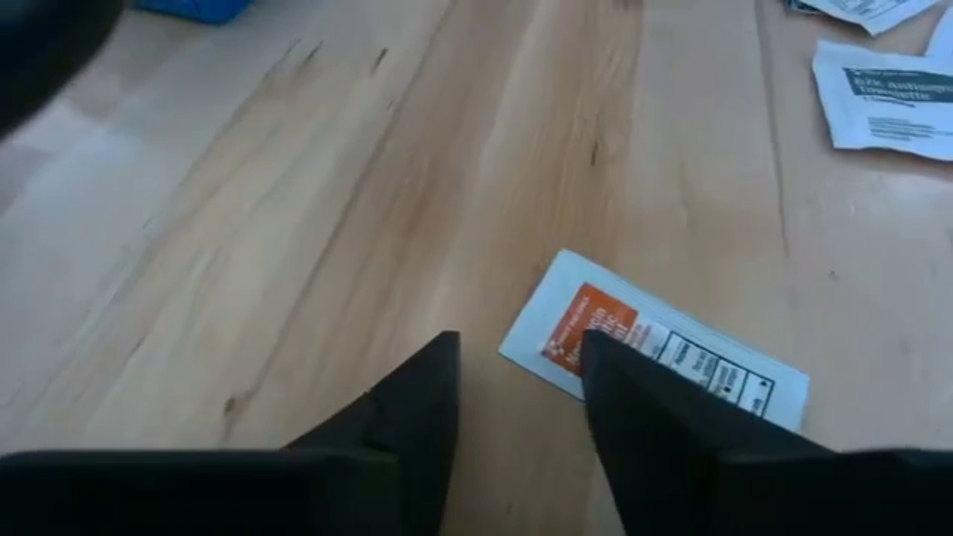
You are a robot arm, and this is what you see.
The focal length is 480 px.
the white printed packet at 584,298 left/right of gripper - Right.
